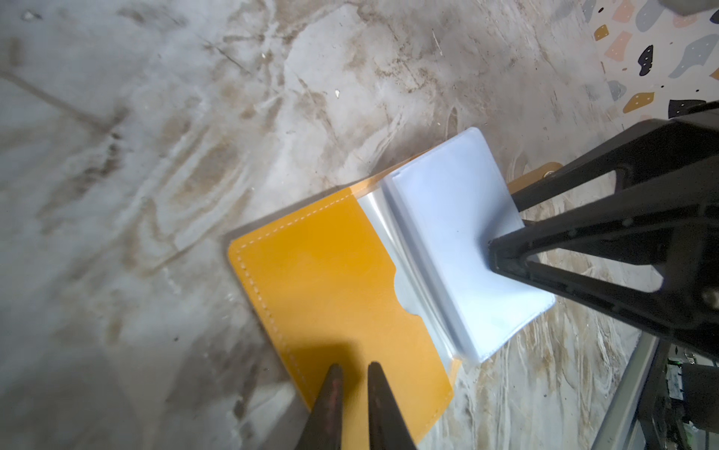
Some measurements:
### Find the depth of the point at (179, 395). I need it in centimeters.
Approx. 7.6 cm.

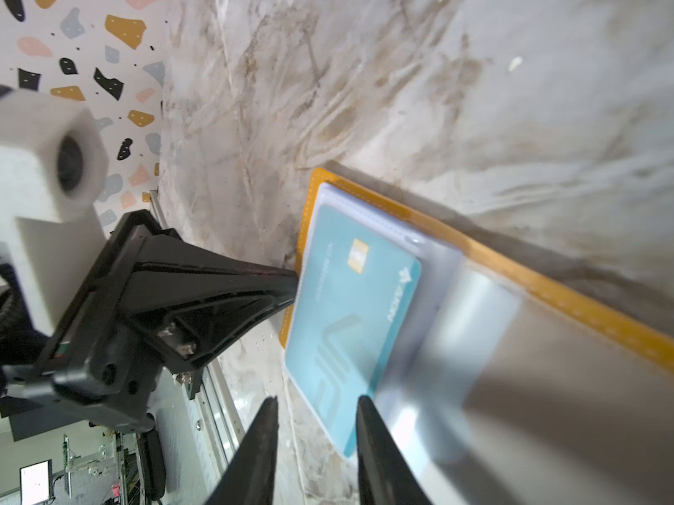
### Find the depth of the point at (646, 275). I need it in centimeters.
Approx. 6.5 cm.

